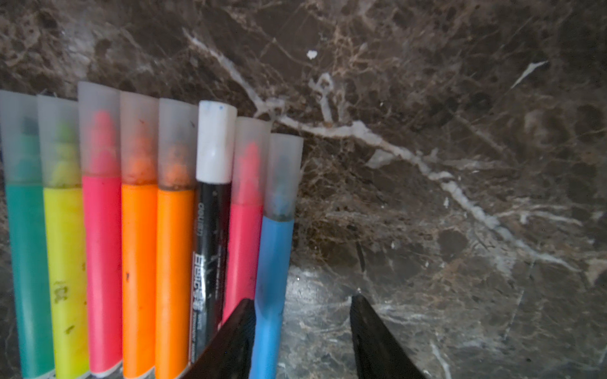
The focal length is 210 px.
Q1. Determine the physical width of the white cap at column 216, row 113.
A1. 0.6 in.

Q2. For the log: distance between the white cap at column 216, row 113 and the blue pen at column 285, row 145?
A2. 1.2 in.

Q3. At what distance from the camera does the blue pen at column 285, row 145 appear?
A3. 3.7 in.

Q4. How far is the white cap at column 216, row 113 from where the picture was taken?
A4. 3.4 in.

